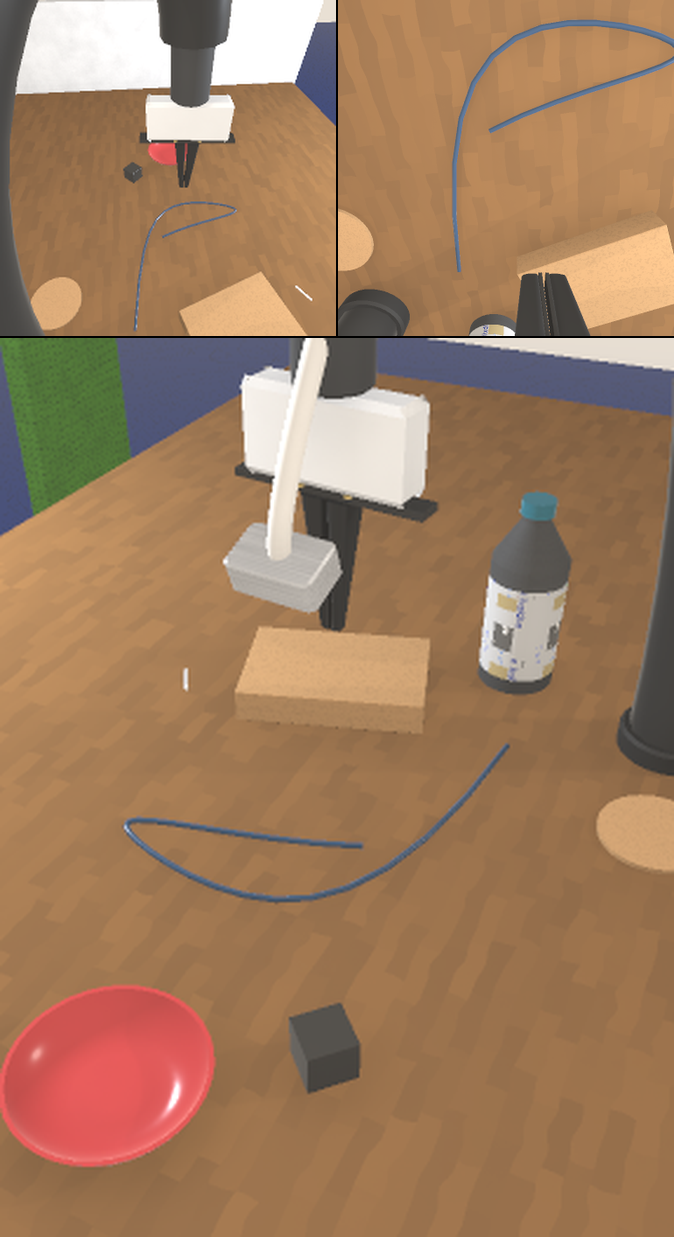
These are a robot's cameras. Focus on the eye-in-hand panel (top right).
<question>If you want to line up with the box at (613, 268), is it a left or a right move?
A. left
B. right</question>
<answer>B</answer>
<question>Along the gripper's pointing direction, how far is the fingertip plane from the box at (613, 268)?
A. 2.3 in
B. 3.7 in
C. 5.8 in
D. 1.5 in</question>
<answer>C</answer>
